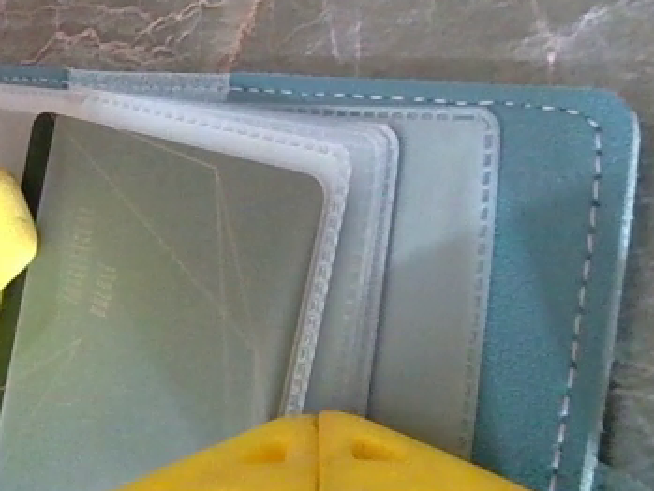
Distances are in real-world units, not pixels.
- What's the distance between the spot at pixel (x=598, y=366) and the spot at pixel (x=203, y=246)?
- Roughly 5.2 centimeters in a straight line.
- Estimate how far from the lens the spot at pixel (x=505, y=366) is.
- I'd say 8.6 centimeters.
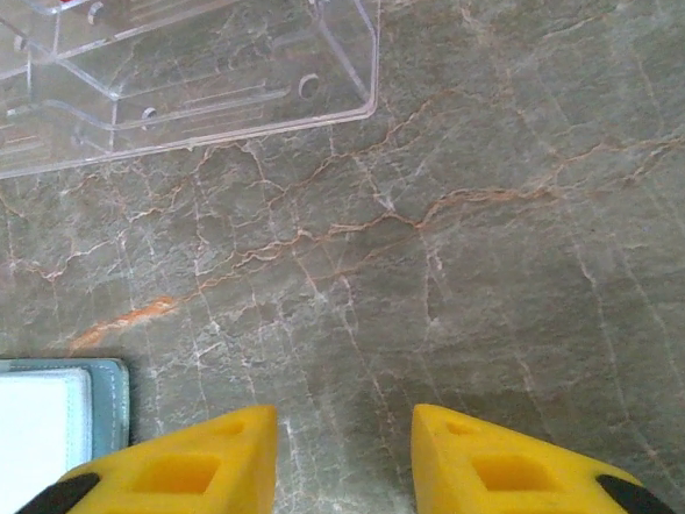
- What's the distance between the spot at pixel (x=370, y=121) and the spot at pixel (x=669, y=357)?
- Roughly 8.4 centimeters in a straight line.
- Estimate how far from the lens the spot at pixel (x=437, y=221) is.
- I'd say 10.8 centimeters.
